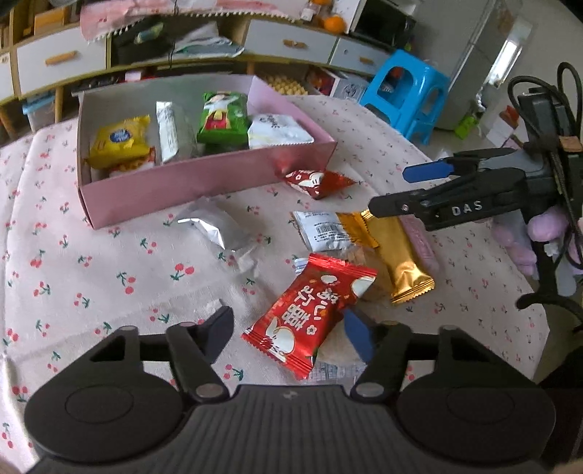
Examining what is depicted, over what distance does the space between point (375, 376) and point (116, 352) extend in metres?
0.08

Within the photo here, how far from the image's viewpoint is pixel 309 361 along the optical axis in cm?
14.3

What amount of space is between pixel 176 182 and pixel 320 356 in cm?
16.2

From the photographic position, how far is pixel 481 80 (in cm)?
143.0

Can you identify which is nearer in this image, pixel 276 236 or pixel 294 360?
pixel 294 360

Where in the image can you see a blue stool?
(408, 91)

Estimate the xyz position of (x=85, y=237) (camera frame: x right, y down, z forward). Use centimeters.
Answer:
(-16.0, -0.9, 16.9)

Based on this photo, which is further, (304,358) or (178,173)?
(178,173)

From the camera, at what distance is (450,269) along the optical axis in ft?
0.89

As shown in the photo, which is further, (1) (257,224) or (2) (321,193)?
(2) (321,193)

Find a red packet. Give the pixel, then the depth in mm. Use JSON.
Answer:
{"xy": [310, 310], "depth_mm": 154}

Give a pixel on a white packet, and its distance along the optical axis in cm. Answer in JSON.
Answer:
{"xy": [321, 230], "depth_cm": 23.2}

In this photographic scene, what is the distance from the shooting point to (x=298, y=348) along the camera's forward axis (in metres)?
0.14

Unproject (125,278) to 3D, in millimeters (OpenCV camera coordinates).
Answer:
(-113, 21, 163)

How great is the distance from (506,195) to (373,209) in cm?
11.5

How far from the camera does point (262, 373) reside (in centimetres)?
15.4

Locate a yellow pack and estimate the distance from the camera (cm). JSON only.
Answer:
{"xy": [118, 140], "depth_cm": 19.8}

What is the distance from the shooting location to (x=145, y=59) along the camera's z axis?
27.58 inches

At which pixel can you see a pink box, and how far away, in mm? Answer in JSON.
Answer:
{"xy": [175, 190], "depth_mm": 199}

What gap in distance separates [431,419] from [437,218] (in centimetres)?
14.6

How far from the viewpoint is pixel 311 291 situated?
16.2 cm

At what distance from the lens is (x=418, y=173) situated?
254mm

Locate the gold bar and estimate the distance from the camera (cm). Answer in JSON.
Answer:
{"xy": [397, 252], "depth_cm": 22.7}
